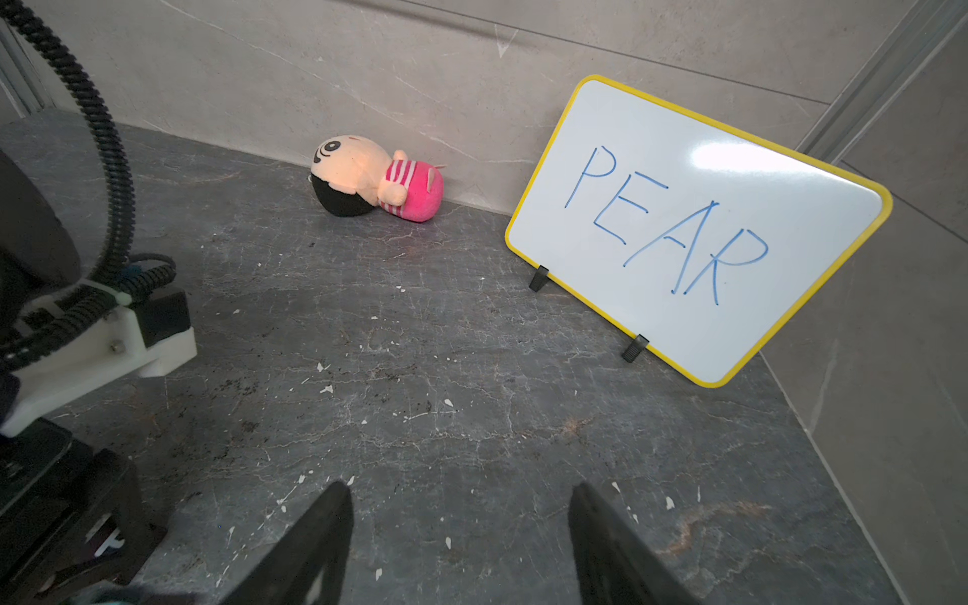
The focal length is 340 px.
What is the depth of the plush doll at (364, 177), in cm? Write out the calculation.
Physical size ≈ 16.8 cm
Edges: (310, 173), (442, 183)
Apparent size = √((442 - 310)² + (183 - 173)²) = 132 px
Distance = focal length × physical size / apparent size = 340 × 16.8 / 132 = 43.3 cm
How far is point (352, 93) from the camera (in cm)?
50.4
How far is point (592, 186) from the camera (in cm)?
40.0
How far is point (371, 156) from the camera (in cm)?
43.9
